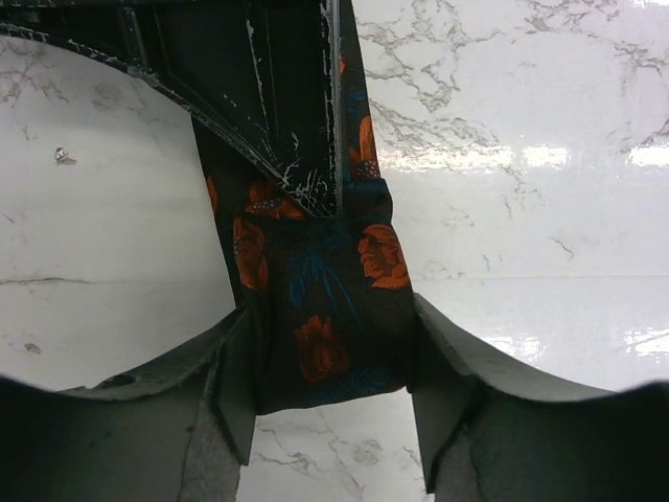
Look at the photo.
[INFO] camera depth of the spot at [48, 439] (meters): 0.043
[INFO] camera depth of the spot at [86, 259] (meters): 0.179
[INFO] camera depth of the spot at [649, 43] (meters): 0.182
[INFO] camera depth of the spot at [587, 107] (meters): 0.182
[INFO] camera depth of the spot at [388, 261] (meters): 0.146
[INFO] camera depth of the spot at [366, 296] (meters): 0.140
